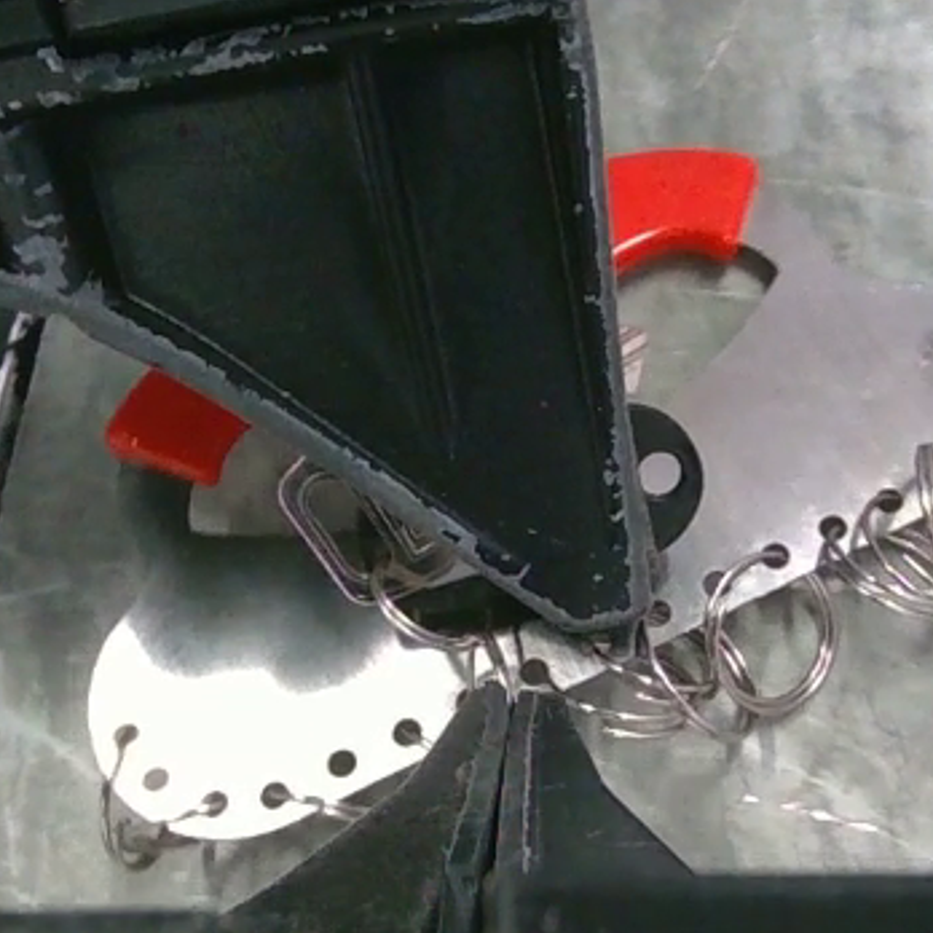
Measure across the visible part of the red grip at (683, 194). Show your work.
Actual size: about 1.9 cm
Opposite edges: (678, 150), (690, 252)
Size in the image = sqrt((690 - 678)^2 + (252 - 150)^2) = 103 px
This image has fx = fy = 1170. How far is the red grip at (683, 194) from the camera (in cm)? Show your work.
Distance = focal length * actual size / size in the image = 1170 * 1.9 / 103 = 21.6 cm
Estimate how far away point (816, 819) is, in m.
0.173
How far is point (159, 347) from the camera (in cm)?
13.0
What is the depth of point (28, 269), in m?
0.124
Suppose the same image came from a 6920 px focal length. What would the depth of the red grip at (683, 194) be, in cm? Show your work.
Distance = focal length * actual size / size in the image = 6920 * 1.9 / 103 = 127.7 cm
